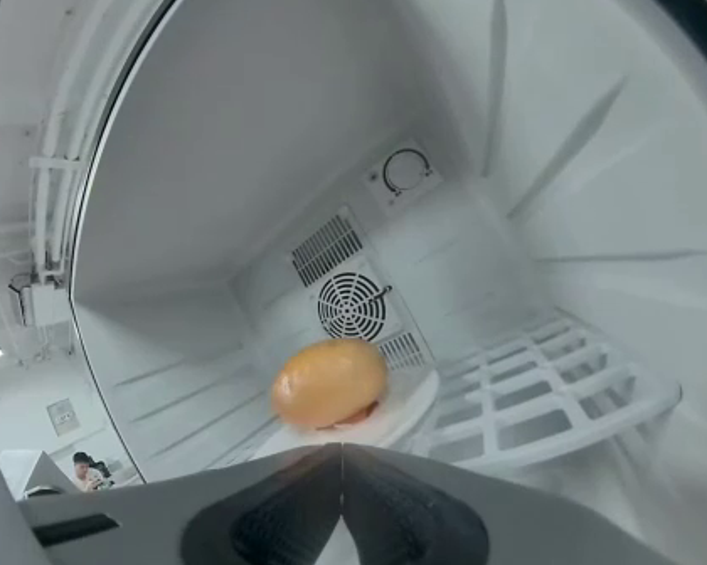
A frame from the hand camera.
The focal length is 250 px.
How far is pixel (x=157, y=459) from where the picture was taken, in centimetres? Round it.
roughly 17 cm
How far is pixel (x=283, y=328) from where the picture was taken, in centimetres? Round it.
roughly 32 cm
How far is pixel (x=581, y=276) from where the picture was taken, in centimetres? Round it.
roughly 10 cm
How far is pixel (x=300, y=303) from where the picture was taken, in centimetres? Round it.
roughly 31 cm
